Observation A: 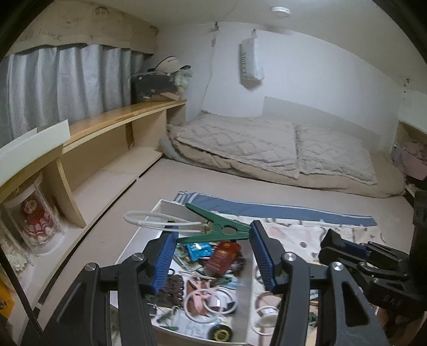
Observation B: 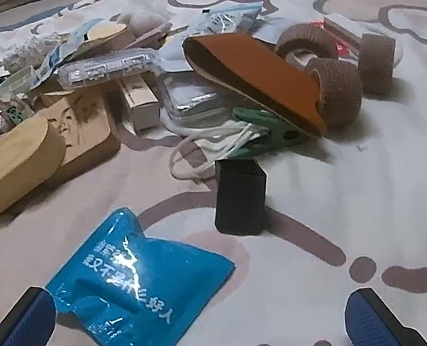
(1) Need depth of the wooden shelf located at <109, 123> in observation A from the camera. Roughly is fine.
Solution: Its depth is about 478 mm.
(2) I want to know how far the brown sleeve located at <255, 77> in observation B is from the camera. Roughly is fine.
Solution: Estimated at 200 mm.
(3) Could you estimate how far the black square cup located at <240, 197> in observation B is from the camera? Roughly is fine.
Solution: About 157 mm from the camera.
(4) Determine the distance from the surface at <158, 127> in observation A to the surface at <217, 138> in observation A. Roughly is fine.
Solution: Around 359 mm, point to point.
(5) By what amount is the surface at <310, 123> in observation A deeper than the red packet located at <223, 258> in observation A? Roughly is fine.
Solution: 698 mm, approximately.
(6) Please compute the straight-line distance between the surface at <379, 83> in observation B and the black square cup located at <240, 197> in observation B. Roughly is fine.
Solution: Roughly 135 mm.
